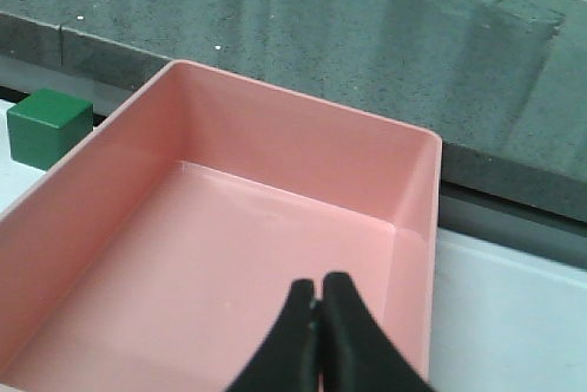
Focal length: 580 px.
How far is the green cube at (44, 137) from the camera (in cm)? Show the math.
True span: about 6.7 cm
Endpoints: (36, 167), (57, 92)
Span in the image = sqrt((57 - 36)^2 + (167 - 92)^2) = 78 px
Depth = focal length * true span / span in the image = 580 * 6.7 / 78 = 49.8 cm
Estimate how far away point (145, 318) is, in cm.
39.5
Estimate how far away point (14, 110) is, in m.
0.48
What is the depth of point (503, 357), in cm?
43.9
